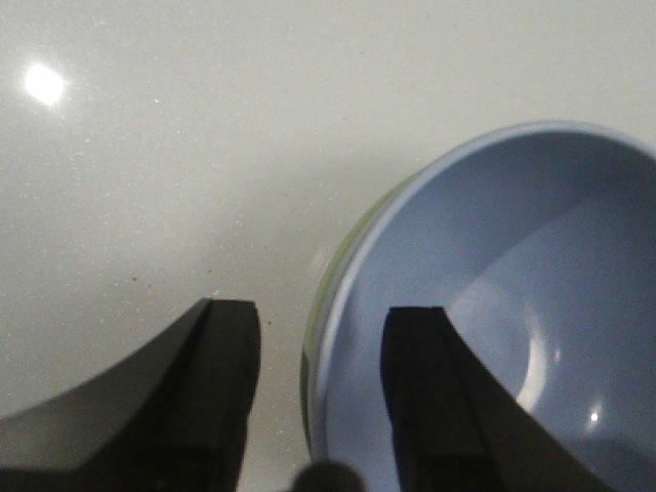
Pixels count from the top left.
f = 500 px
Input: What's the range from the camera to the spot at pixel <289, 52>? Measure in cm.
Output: Roughly 20.1 centimetres from the viewpoint.
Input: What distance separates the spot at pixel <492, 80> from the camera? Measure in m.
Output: 0.207 metres or so.
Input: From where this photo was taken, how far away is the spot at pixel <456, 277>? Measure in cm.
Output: Depth: 17.6 centimetres.
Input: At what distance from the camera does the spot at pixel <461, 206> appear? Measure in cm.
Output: Depth: 15.9 centimetres.
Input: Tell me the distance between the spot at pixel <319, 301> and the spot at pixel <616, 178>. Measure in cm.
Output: Estimated: 10.3 centimetres.
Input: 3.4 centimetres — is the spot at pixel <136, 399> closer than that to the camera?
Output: Nope
